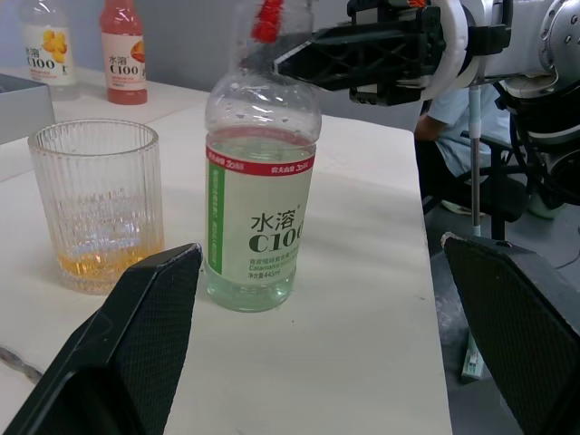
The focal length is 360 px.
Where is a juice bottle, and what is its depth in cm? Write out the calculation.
Position in the image: (121, 26)
Edges: (103, 54), (143, 50)
Apparent size = √((143 − 103)² + (54 − 50)²) = 40 px
Physical size ≈ 6.1 cm
Depth = focal length × physical size ÷ apparent size = 360 × 6.1 ÷ 40 = 54.9 cm
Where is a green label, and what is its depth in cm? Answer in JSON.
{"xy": [216, 174], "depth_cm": 19.3}
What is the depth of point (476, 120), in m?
1.015
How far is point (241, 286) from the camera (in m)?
0.221
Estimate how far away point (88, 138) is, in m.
0.230
